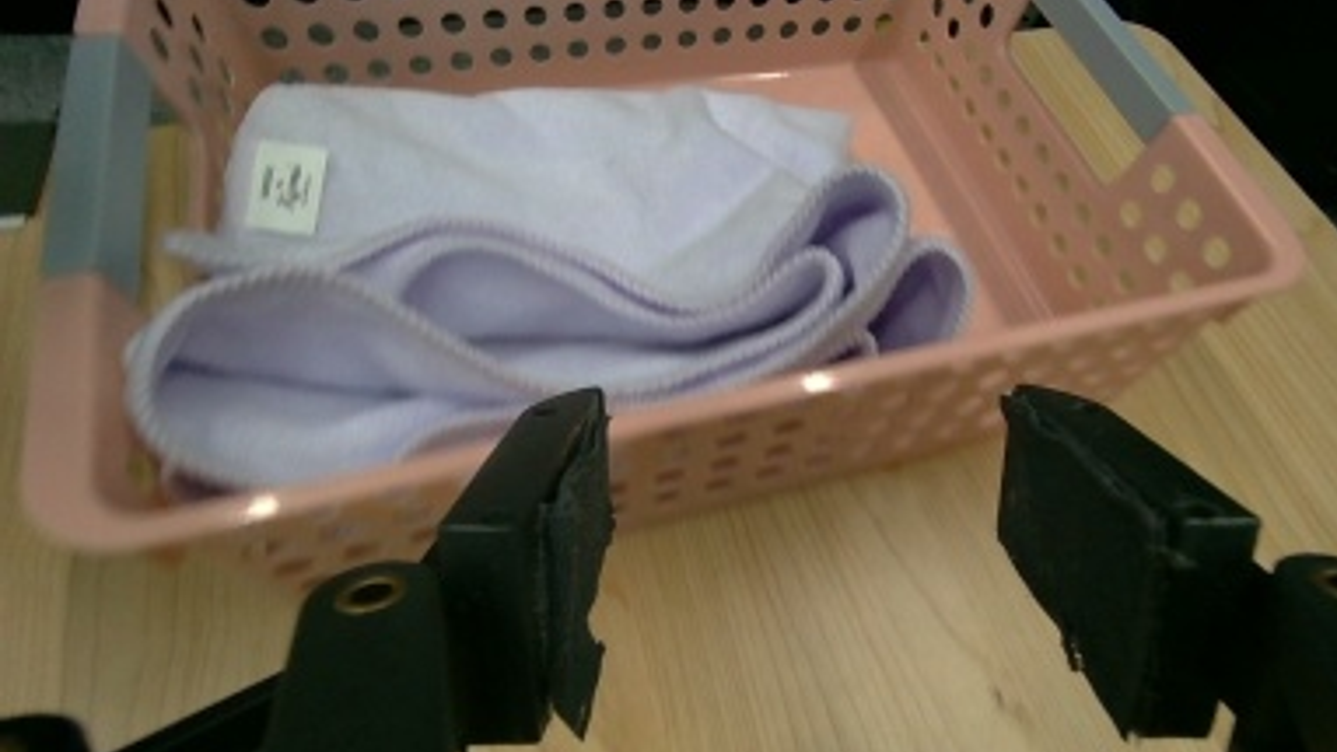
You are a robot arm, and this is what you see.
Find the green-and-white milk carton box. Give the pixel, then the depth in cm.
not visible

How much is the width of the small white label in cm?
2.0

